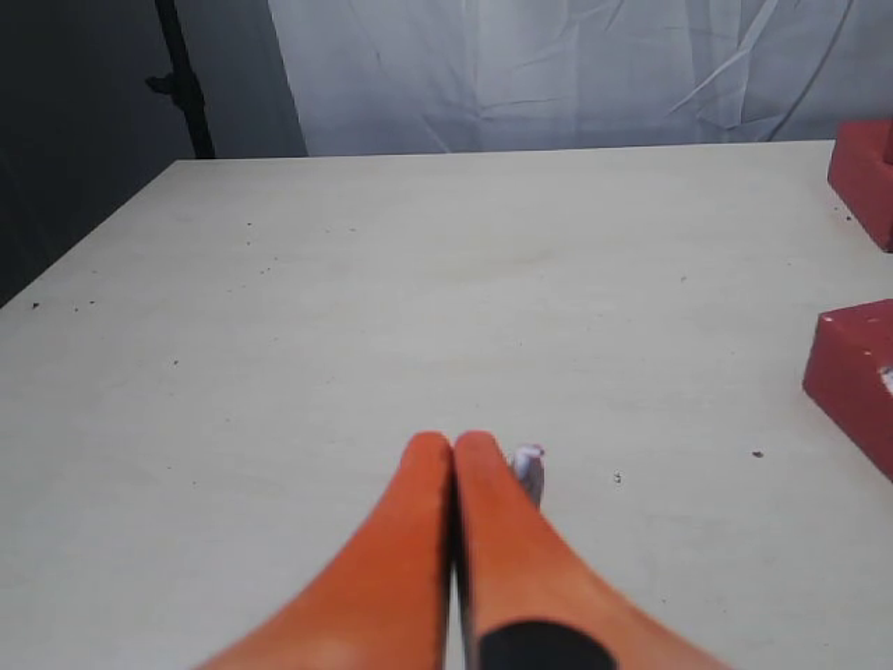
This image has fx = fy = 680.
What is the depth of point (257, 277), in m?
0.508
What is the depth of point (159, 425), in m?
0.384
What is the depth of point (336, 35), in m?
0.692
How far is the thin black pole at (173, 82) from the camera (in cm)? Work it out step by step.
Real size ≈ 5.1 cm
Edge pixels: (151, 90), (196, 75)
Size in the image = √((196 − 151)² + (90 − 75)²) = 47 px
Distance = focal length × real size / size in the image = 680 × 5.1 / 47 = 73.8 cm
